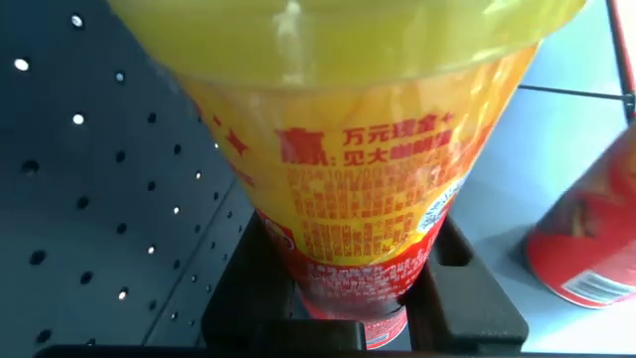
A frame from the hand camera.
Of the surface at (16, 199) and the surface at (577, 192), which sits deeper in the scene?
The surface at (577, 192).
Along the viewing direction, how far away is the red can at (591, 244)? Report lengths in centimetres. No need to be exact.
17 centimetres.
Roughly how far is the surface at (577, 192) from the red can at (591, 244) in the actual scene? Report lengths in centimetres. No need to be exact.
3 centimetres.
